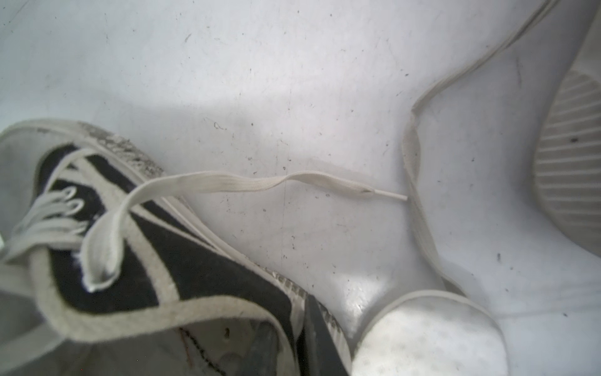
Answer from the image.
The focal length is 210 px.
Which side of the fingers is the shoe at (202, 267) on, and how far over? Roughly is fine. 0.04 meters left
